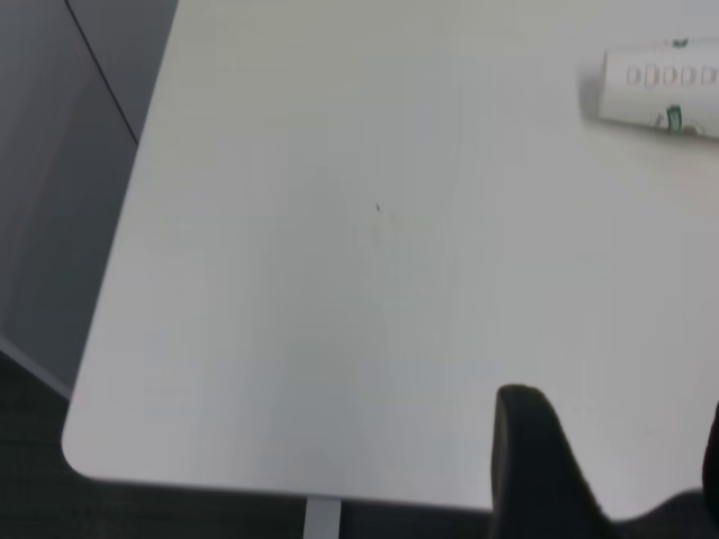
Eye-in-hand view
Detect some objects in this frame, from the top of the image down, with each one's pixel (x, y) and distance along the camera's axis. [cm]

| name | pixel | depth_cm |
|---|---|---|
| white paper cup | [671, 87] | 56.1 |
| gray cabinet | [67, 149] | 101.1 |

